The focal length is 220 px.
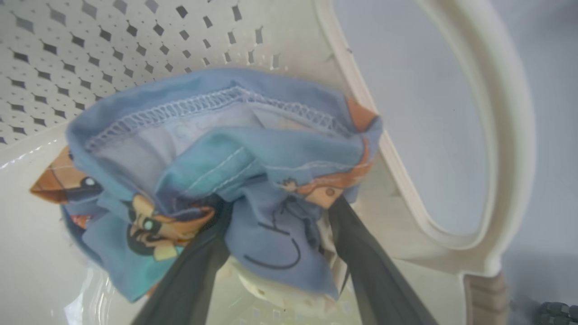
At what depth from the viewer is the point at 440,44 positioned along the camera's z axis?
0.829 ft

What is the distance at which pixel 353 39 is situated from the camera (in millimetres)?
235

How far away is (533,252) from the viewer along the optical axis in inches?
10.82

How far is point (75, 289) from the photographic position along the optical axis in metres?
0.156

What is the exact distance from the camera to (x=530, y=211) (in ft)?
0.906

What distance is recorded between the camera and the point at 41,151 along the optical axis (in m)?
0.130

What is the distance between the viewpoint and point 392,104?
0.240 metres
